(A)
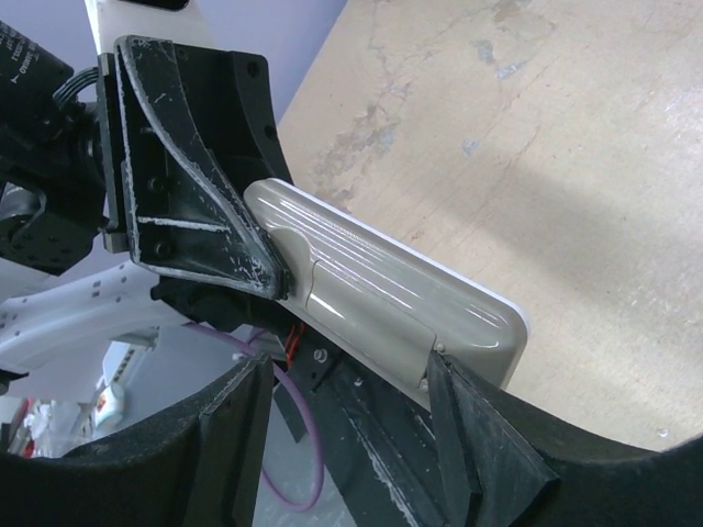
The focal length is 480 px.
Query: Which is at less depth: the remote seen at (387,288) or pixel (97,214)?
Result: Pretty sure it's the remote seen at (387,288).
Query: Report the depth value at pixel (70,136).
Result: Looks like 27cm.
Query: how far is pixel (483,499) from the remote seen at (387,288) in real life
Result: About 9cm, straight-line.
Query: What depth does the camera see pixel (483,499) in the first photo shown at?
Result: It's about 9cm away.
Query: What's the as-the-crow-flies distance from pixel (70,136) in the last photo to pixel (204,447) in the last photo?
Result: Somewhere around 25cm.
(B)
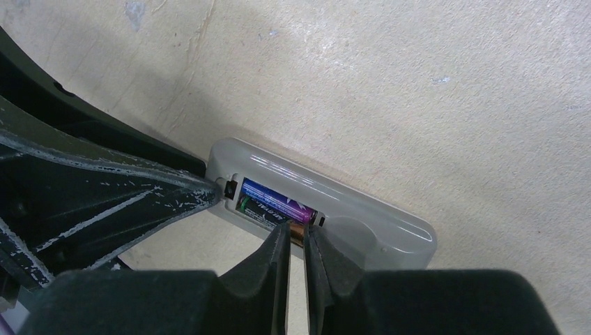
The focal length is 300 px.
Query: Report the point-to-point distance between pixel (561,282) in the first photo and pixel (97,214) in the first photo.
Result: I get 31cm.
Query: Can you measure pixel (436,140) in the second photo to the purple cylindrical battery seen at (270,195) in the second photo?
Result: ~9cm
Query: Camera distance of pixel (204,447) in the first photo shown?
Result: Approximately 8cm.
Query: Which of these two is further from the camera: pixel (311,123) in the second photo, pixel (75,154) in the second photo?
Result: Pixel (311,123) in the second photo lies farther out.
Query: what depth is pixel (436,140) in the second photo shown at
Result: Close to 15cm.
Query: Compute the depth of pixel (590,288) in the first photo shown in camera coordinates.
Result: The depth is 30cm.
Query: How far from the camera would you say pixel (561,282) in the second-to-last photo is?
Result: Its depth is about 32cm.
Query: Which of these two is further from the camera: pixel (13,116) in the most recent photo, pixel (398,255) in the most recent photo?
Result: Pixel (398,255) in the most recent photo is further away.
